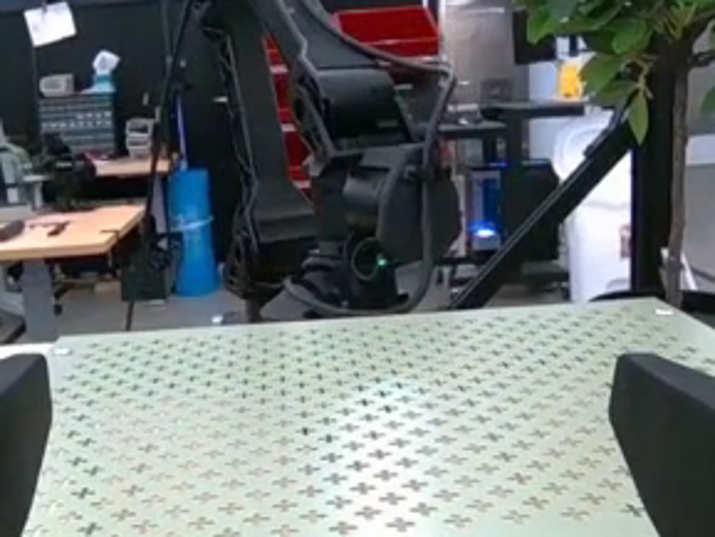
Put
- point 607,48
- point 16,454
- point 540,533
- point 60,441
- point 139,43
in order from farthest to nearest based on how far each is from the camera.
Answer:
point 139,43 > point 607,48 > point 60,441 > point 540,533 > point 16,454

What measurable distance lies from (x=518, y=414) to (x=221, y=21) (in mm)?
557

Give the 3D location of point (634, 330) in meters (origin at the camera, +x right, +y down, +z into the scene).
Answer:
(0.130, 0.029, 0.397)

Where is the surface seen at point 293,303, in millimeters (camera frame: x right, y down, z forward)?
(-50, 26, 597)

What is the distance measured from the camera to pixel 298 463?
26.5 centimetres

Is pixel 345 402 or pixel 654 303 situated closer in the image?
pixel 345 402

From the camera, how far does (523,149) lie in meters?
3.797

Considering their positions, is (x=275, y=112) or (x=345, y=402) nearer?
(x=345, y=402)

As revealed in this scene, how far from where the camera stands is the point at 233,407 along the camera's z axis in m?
0.314

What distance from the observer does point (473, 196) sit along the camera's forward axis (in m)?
4.434

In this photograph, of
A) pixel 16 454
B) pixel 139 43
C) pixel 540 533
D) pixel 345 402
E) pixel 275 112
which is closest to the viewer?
pixel 16 454

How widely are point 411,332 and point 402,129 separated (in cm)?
24.9

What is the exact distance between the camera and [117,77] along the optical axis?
448.9 centimetres

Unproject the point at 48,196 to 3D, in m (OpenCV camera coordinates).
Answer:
(-1.373, -0.318, 3.412)

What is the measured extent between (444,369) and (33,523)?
0.593ft

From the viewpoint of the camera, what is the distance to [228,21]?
0.743 meters

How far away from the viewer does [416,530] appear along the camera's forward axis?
22.6 centimetres

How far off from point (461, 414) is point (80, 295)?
11.340 feet

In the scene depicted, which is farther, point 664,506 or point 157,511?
point 157,511

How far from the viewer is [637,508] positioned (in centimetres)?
23.6

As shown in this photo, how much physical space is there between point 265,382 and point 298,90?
324 mm

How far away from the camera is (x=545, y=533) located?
0.735 feet

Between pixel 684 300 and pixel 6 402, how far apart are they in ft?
2.121
